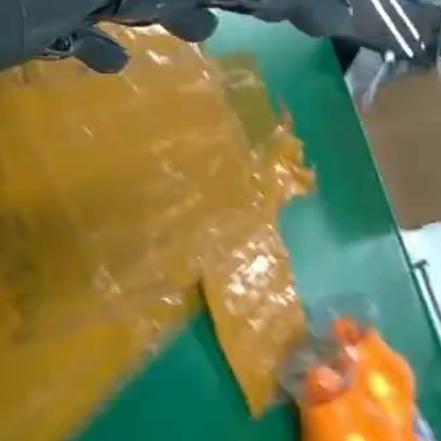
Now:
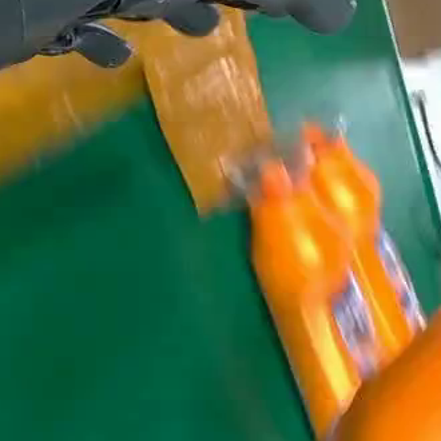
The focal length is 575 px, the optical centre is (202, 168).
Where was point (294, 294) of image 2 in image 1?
out of view
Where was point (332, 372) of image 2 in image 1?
out of view
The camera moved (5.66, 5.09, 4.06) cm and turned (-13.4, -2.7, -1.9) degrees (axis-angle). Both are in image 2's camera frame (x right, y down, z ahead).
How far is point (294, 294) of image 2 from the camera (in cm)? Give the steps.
In image 1: out of view, so can't triangulate
Depth ≈ 40.9 cm
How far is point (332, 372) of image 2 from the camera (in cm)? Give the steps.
In image 1: out of view, so can't triangulate
Depth ≈ 42.0 cm
